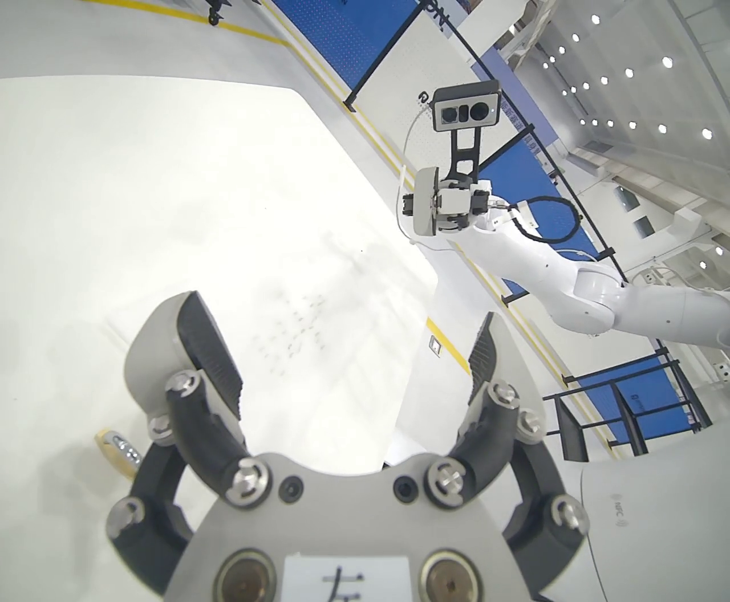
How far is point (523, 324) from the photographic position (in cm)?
363.9

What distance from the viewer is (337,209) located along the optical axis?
1.757 ft

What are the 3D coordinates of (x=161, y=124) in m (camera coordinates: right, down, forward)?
(-0.245, -0.225, 0.328)

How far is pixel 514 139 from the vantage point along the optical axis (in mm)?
2476

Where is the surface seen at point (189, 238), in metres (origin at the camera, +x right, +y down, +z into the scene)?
(-0.183, -0.070, 0.295)

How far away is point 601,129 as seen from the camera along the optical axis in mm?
5093

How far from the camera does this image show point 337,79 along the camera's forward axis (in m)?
2.70

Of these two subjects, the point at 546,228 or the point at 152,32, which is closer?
the point at 152,32

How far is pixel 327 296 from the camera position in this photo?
407mm

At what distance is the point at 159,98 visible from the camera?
34.0cm

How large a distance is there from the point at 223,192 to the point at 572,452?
92.34 inches

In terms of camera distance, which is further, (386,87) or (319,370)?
(386,87)

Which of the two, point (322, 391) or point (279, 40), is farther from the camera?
point (279, 40)

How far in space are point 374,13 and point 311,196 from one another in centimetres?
300.9

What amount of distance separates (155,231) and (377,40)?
10.493ft

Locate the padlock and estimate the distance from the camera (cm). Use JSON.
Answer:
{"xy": [117, 450], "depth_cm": 18.3}

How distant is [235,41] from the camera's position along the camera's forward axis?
189.6cm

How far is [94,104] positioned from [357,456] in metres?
0.51
